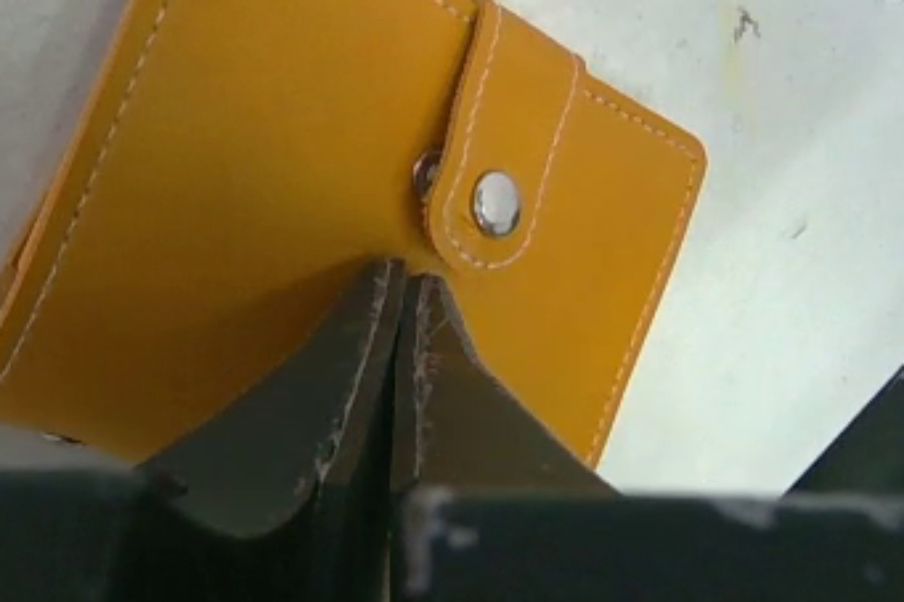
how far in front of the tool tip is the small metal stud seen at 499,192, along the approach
1.5 cm
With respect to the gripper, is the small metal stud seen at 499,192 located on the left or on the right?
Right
